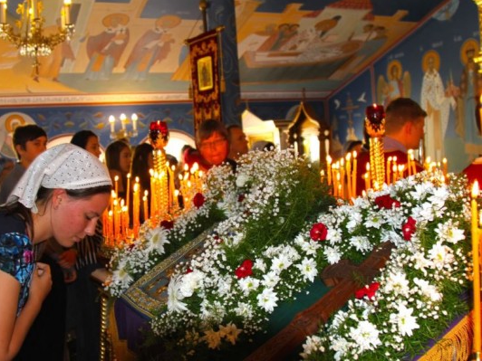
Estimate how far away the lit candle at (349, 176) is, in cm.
398.8
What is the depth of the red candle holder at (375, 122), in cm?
379.9
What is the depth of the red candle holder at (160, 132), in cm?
454.3
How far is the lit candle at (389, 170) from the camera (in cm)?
421.9
